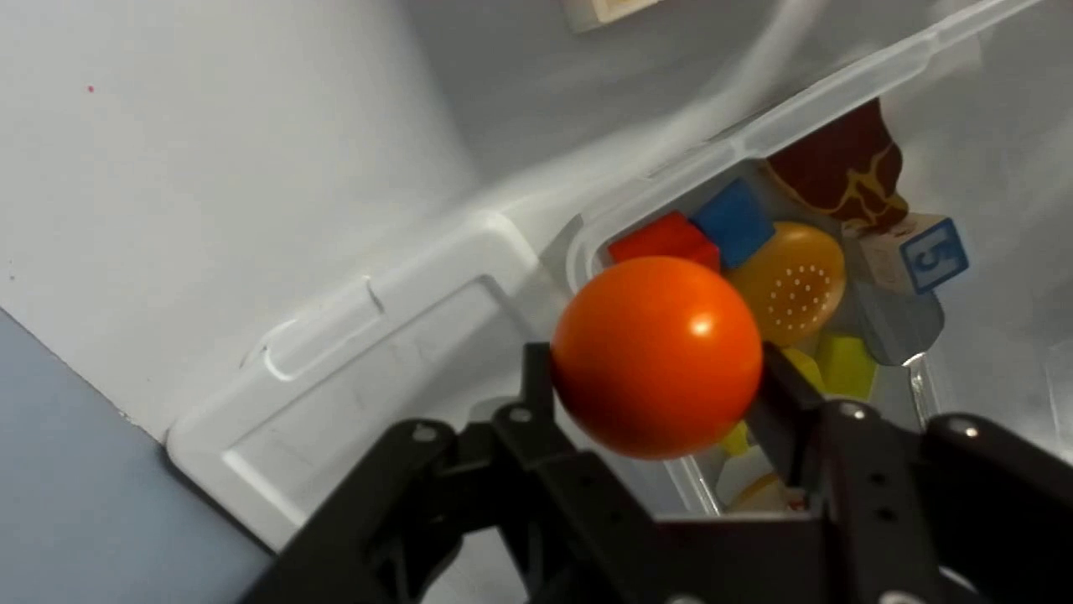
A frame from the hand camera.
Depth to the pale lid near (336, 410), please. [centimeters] 31.4 centimeters
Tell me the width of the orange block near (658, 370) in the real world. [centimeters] 5.0 centimeters
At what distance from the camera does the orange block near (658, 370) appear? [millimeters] 139 millimeters
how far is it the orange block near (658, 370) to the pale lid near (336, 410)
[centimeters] 22.2 centimeters
